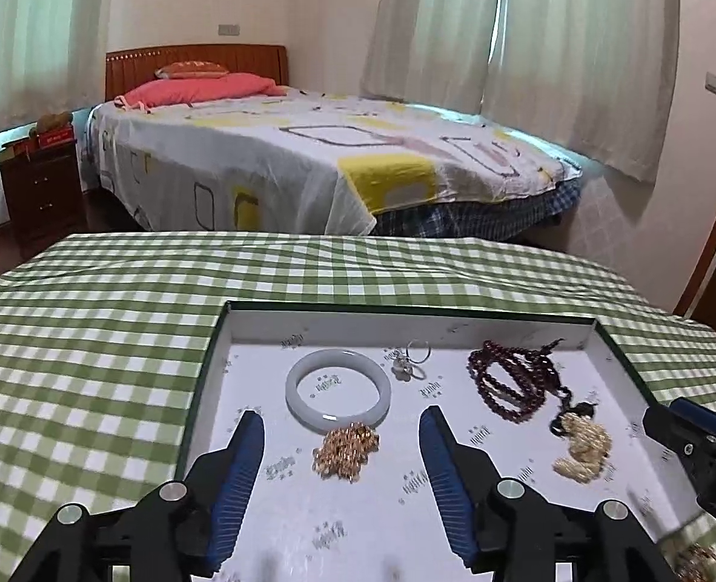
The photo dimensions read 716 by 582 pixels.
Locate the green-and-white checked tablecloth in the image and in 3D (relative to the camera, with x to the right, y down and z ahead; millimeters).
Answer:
[35, 381], at (-249, 63, 200)

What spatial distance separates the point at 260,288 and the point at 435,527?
10.03 inches

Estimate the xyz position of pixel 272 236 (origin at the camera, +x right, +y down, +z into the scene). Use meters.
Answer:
(-0.112, -0.073, 0.481)

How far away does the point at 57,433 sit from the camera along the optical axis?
0.560 ft

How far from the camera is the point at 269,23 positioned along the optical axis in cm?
221.1

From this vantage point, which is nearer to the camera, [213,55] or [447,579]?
[447,579]

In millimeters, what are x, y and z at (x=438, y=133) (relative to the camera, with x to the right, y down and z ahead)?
(258, -503, 1089)

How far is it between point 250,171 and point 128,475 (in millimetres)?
568

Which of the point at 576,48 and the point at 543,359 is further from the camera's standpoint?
the point at 576,48

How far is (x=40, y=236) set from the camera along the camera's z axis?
1.423 m

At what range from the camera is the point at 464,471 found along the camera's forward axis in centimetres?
8.1

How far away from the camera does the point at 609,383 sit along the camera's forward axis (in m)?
0.272

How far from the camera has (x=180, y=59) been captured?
6.085 feet

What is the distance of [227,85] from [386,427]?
83.11 inches

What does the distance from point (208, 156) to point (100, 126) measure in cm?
129.0

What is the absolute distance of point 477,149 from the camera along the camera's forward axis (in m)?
1.032

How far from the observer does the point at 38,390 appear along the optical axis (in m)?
0.193

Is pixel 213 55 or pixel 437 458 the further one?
pixel 213 55

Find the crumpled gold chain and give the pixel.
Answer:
(345,452)
